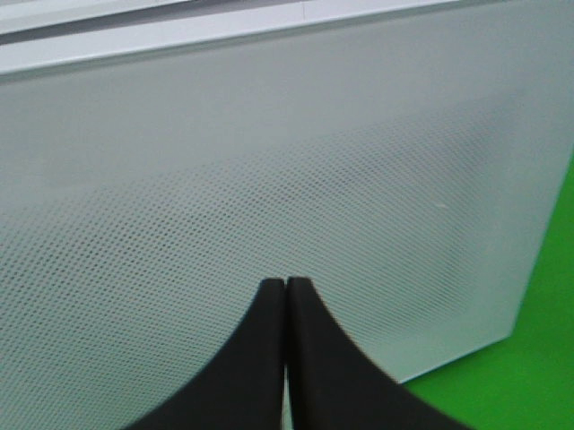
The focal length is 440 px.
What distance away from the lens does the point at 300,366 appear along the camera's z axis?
0.080 metres

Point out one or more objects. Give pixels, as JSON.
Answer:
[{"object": "door", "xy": [270, 160]}]

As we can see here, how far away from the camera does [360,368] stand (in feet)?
0.248

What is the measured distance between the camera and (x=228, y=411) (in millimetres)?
62

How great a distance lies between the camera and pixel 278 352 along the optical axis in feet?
0.277

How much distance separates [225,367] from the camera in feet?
0.249

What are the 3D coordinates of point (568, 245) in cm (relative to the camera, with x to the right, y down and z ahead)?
(25.2, 4.5, 39.8)

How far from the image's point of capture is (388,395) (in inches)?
2.64

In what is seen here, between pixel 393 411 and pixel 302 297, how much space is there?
43 millimetres

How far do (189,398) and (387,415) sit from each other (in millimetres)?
29

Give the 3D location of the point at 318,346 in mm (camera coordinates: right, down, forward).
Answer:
(6, 28, 83)

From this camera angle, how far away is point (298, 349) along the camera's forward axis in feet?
0.281

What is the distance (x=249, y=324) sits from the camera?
91 mm
